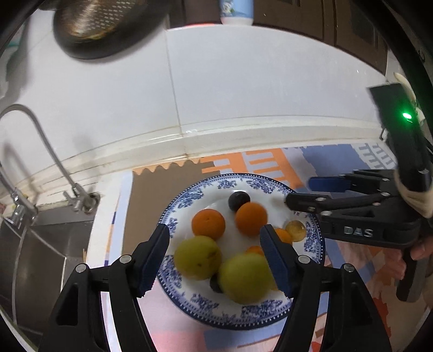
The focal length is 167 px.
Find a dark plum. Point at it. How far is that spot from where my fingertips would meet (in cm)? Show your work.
Where the fingertips would meet: pixel (213, 227), depth: about 13.1 cm
Dark plum: pixel (238, 200), depth: about 21.5 cm
Ahead = object depth - fingertip depth = 21.5 - 13.1 = 8.4 cm
Right of the fingertips: about 3.2 cm
Down from the fingertips: about -1.3 cm
Straight-line distance = sqrt(ahead^2 + right^2 + down^2) = sqrt(8.4^2 + 3.2^2 + (-1.3)^2) = 9.1 cm
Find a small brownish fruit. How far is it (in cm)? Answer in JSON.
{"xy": [295, 230], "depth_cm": 17.5}
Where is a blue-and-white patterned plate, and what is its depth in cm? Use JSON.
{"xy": [205, 186], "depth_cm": 25.1}
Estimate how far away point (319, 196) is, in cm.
13.2
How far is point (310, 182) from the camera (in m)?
0.186
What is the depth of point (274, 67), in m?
0.233
